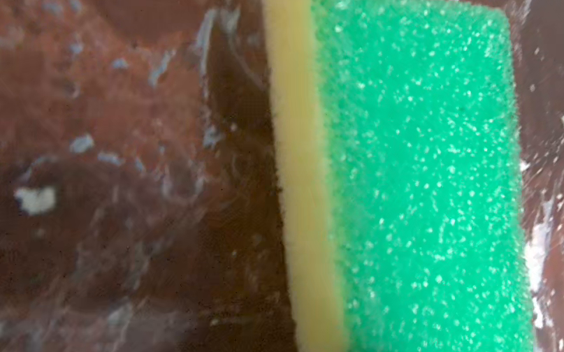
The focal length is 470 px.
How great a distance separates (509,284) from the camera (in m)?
0.118

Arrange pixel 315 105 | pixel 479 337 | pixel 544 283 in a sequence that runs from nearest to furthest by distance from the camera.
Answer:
pixel 315 105
pixel 479 337
pixel 544 283

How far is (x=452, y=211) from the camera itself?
106 mm

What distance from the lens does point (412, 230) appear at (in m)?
0.098

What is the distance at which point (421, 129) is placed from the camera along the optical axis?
100 millimetres

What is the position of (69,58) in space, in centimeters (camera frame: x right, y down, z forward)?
(-4.3, -2.4, 10.8)

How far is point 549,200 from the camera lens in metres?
0.196

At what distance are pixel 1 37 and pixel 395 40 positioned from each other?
78mm

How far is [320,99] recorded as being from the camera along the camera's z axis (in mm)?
89

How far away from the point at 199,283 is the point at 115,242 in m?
0.021

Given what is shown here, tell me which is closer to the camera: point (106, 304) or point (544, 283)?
point (106, 304)

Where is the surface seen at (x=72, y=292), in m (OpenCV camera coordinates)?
(-0.040, 0.021, 0.106)

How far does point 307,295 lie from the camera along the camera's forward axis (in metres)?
0.100

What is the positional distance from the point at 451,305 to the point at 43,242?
8.5 cm

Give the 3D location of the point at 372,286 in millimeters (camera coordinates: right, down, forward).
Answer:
(19, 20, 92)

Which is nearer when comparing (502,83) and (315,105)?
(315,105)

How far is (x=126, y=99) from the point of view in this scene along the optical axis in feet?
0.369

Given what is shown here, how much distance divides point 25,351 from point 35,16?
6.1 cm

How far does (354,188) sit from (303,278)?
0.072 feet

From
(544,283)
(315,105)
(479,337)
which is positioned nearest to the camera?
(315,105)

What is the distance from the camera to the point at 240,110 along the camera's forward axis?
125mm

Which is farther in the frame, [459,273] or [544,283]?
[544,283]
